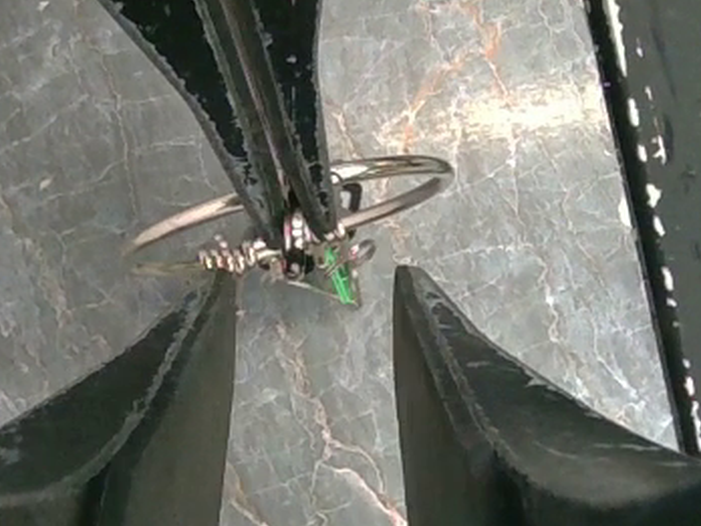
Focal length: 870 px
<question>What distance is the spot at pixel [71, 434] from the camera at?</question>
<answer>approx. 8.1 cm</answer>
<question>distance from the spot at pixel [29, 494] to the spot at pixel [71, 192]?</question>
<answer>approx. 29.1 cm</answer>
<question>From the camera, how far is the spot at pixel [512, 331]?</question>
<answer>approx. 34.1 cm</answer>
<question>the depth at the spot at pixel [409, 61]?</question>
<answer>approx. 34.4 cm</answer>
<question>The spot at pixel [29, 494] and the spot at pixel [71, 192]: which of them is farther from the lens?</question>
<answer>the spot at pixel [71, 192]</answer>
